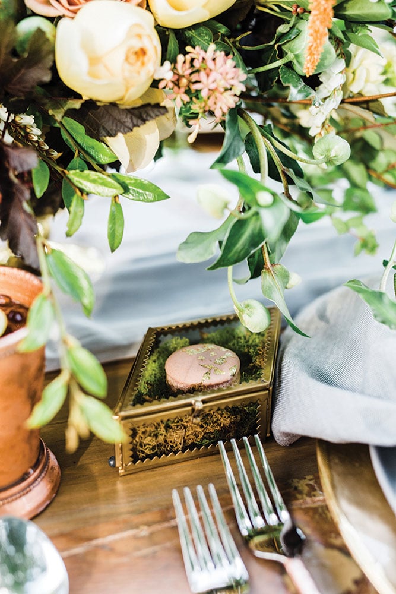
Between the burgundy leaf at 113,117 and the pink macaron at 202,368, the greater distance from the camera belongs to the pink macaron.
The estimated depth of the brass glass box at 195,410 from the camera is 403 mm.
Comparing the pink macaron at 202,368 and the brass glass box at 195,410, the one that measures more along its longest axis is the brass glass box.
